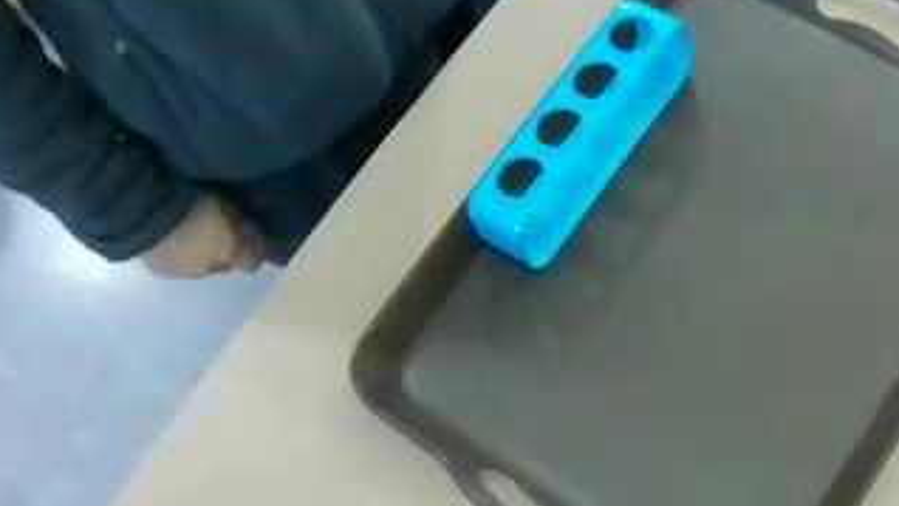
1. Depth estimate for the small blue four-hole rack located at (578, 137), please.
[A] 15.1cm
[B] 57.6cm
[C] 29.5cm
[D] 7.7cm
B
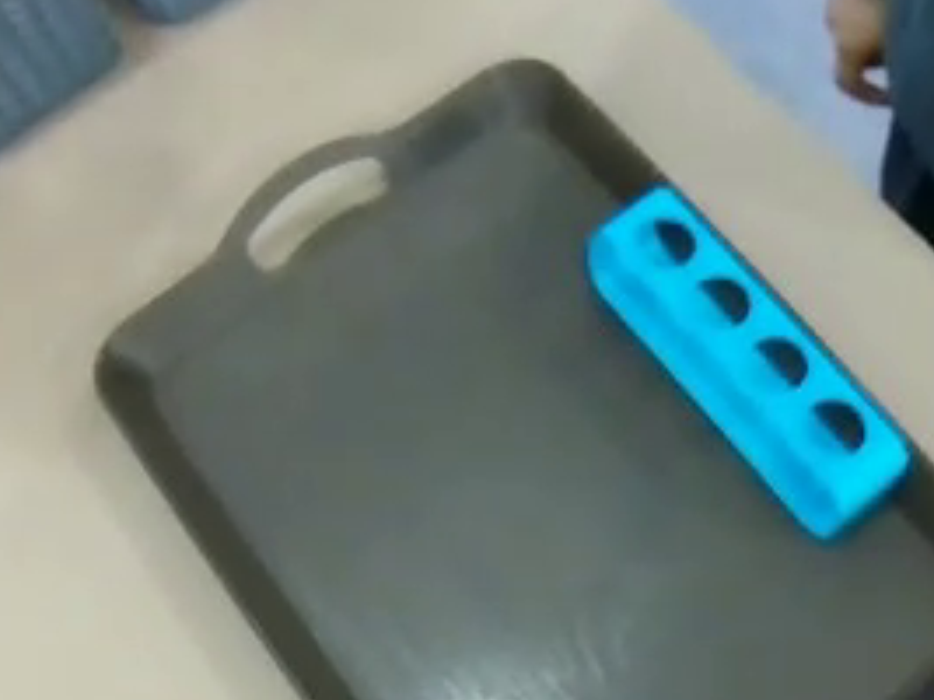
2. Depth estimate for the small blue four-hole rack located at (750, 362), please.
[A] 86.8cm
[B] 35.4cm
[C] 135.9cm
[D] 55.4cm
D
